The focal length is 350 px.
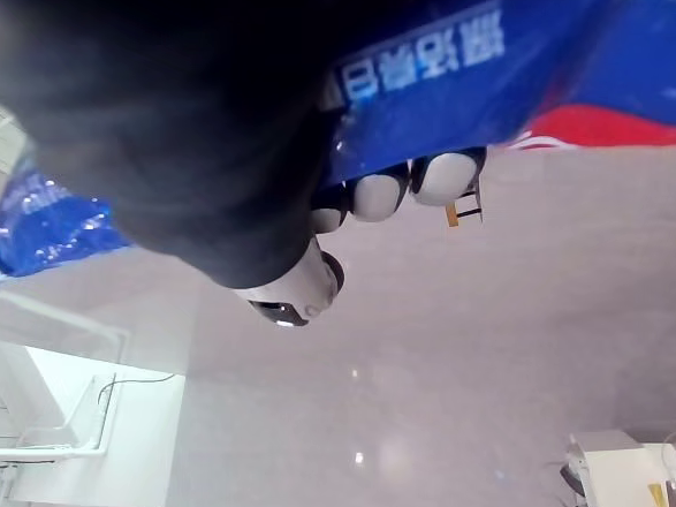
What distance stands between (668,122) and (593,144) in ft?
0.054

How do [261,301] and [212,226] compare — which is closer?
[212,226]

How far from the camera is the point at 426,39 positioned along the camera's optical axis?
0.221 feet

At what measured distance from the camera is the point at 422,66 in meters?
0.075

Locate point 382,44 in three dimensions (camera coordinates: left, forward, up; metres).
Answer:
(-0.009, 0.068, 0.040)

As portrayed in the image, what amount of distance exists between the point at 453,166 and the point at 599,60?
0.047 m

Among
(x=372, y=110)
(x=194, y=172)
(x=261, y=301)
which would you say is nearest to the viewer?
(x=194, y=172)

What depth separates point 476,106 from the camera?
8.6cm

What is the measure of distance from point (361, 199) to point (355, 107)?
0.185 feet

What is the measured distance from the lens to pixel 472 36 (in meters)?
0.067

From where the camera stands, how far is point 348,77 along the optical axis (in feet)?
0.237

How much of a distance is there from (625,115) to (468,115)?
39mm

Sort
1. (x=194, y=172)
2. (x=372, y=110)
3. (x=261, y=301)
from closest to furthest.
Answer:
(x=194, y=172), (x=372, y=110), (x=261, y=301)

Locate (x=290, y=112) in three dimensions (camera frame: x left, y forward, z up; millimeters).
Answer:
(9, 62, 25)

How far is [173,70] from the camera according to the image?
42 mm

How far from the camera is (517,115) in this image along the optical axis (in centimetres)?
8.9

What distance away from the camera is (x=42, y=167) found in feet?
0.194

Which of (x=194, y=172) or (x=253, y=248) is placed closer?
(x=194, y=172)

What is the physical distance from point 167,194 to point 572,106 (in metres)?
0.097

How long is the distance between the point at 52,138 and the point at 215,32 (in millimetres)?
31

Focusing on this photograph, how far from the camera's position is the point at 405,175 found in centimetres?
13.0

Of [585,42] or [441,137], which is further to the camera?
[441,137]

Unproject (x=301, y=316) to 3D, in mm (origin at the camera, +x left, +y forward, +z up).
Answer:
(13, 122, -22)
